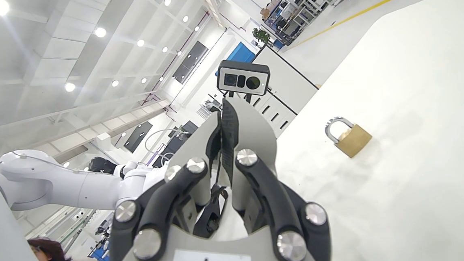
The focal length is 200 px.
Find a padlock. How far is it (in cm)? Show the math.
Location: (350, 142)
Edges: (336, 146), (354, 124)
Apparent size = √((354 − 336)² + (146 − 124)²) = 28 px
Actual size ≈ 4.2 cm
Distance from the camera = focal length × actual size ÷ apparent size = 200 × 4.2 ÷ 28 = 30.0 cm
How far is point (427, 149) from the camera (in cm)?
20.1
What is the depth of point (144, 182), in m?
0.504
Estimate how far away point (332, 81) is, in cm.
51.8
